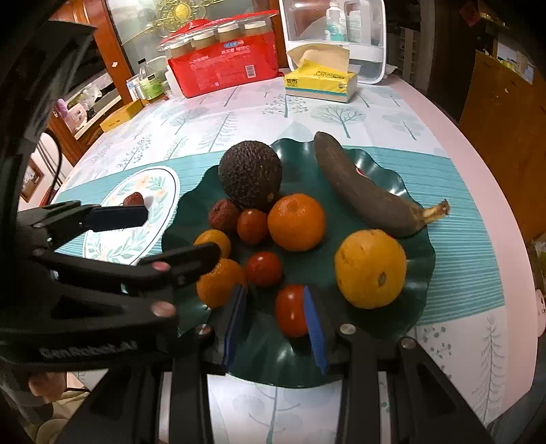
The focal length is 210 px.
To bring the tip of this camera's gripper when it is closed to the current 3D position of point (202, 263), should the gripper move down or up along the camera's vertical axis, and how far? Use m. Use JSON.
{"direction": "up", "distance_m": 0.021}

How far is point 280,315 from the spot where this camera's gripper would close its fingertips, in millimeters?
17

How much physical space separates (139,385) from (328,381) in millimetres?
105

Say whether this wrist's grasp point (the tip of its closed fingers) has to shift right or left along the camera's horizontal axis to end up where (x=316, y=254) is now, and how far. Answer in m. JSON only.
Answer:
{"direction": "right", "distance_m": 0.034}

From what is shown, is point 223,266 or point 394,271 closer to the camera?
point 394,271

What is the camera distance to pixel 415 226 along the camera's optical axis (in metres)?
0.135

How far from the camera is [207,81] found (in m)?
0.440

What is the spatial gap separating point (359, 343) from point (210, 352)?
0.057 metres

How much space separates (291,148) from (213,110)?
28.3 cm

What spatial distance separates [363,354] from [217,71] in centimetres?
62.6

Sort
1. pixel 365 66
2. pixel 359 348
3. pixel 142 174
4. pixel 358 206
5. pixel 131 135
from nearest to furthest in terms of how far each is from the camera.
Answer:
pixel 359 348 < pixel 358 206 < pixel 142 174 < pixel 365 66 < pixel 131 135

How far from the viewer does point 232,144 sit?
29.0cm

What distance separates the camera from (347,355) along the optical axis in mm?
68

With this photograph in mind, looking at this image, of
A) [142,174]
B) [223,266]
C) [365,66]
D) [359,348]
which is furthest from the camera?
[365,66]

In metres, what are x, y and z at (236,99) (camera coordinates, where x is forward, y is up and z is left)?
(0.402, 0.312, 0.085)

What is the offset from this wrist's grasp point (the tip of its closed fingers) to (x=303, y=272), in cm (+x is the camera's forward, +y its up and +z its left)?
(3.4, 0.7, -2.2)

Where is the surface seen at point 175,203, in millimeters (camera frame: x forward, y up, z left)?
(241, 40, 125)

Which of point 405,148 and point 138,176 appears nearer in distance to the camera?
point 405,148

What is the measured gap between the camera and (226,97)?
0.423 metres

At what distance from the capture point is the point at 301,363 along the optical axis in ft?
0.388

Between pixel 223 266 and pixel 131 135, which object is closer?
pixel 223 266

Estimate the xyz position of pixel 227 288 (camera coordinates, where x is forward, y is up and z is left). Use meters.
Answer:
(0.136, -0.036, 0.031)

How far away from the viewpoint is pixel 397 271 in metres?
0.110

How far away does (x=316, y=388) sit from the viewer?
120 mm

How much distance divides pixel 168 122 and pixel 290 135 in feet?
1.093

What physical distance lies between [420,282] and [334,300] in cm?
7.0

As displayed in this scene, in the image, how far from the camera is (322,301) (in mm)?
98
